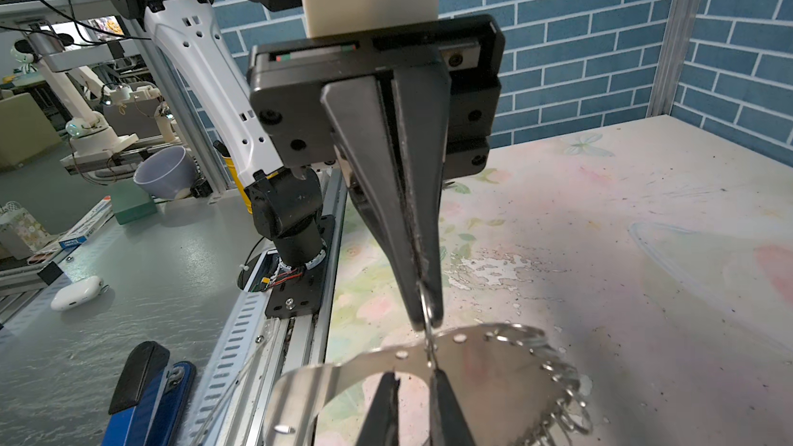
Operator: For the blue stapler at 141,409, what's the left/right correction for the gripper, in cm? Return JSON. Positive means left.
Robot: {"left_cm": 24.4}
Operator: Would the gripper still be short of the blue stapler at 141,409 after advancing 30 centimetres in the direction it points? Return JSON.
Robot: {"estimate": false}
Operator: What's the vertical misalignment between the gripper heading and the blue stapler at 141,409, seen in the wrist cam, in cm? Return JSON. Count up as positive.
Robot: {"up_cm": -20.2}
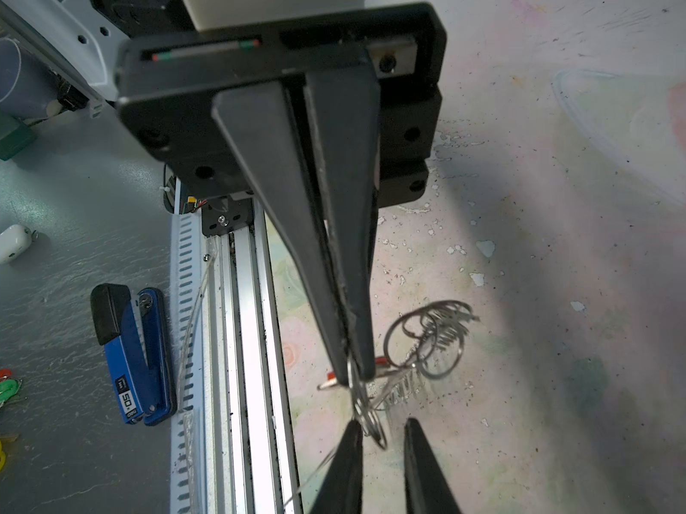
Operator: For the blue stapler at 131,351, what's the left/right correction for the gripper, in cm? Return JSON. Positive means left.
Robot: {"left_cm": 26.9}
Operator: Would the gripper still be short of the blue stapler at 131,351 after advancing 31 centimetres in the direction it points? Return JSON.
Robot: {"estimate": false}
